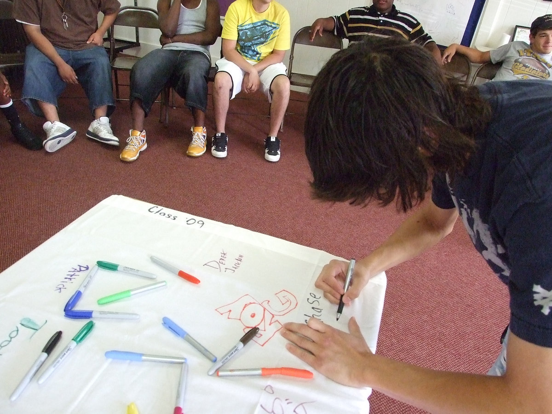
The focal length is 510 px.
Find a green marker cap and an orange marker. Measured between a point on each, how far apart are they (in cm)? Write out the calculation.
Green marker cap: pixel (114, 297), depth: about 87.1 cm
Orange marker: pixel (266, 372), depth: about 77.7 cm
Offset across the image: about 27.7 cm
Depth offset = 87.1 - 77.7 = 9.4 cm
Distance = sqrt(offset across the image^2 + depth offset^2) = sqrt(27.7^2 + 9.4^2) = 29.3 cm
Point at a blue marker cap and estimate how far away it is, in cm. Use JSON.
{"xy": [123, 355], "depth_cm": 77.1}
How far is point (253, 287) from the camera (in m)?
0.944
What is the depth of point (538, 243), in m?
0.645
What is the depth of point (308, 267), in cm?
101.3
